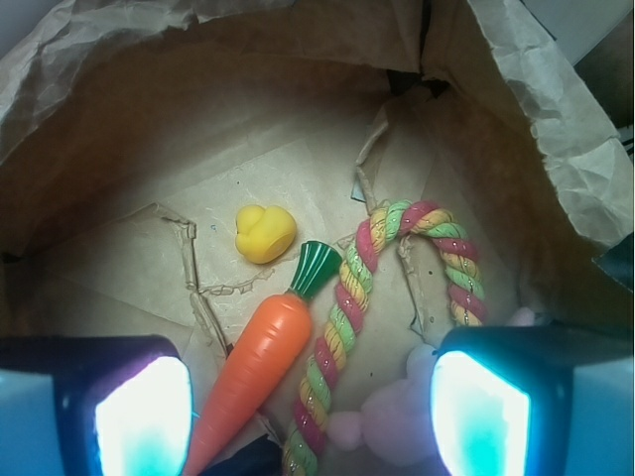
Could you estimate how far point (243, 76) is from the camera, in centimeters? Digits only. 16.9
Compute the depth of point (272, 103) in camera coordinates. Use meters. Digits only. 0.186
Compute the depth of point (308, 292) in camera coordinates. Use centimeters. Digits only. 16.8
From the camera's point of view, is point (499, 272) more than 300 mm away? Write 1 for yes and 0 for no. 0
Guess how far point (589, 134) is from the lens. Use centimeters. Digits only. 8.3
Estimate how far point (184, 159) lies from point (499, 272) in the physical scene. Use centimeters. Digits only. 18.5
